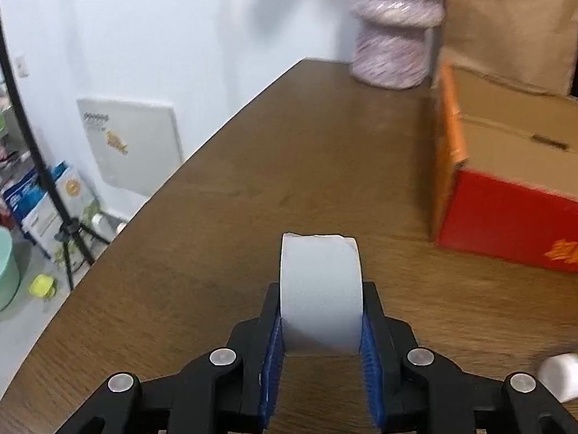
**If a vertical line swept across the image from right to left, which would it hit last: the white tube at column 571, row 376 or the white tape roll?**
The white tape roll.

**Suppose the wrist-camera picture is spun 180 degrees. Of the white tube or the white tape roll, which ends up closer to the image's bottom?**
The white tape roll.

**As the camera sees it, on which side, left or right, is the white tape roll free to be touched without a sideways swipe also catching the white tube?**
Left.

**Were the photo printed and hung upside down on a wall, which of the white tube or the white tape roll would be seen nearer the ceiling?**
The white tube.

